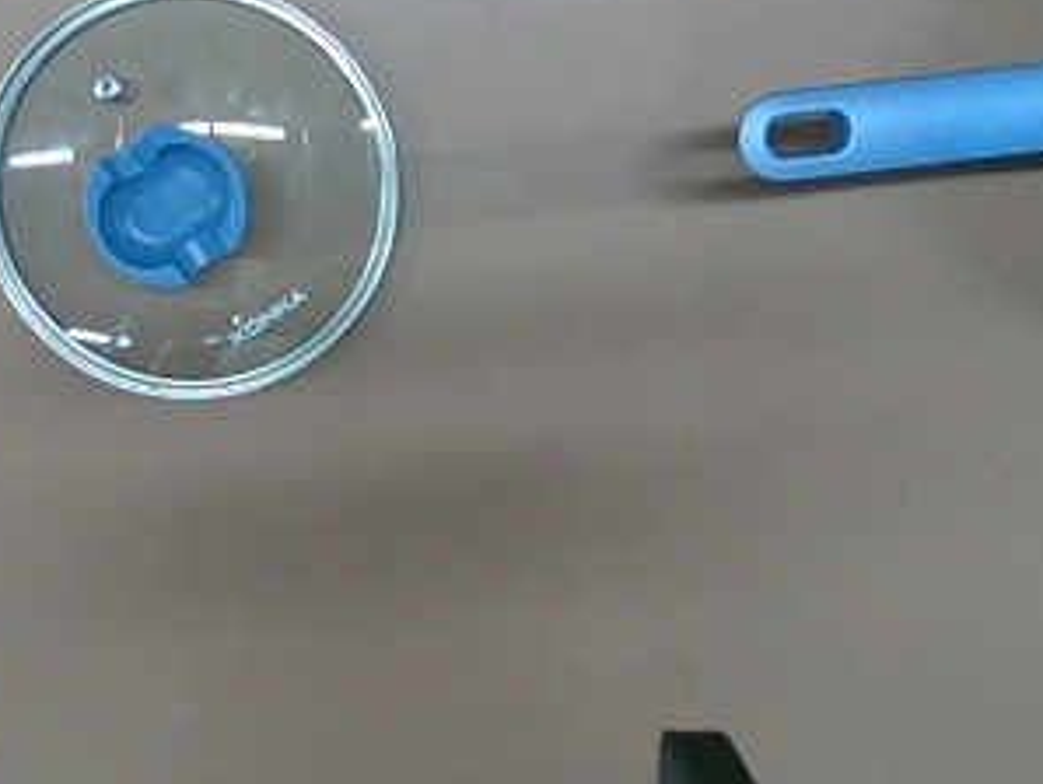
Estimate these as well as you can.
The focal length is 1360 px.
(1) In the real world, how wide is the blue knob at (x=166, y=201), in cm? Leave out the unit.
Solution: 6.1
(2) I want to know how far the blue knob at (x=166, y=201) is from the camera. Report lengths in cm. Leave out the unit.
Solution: 51.3
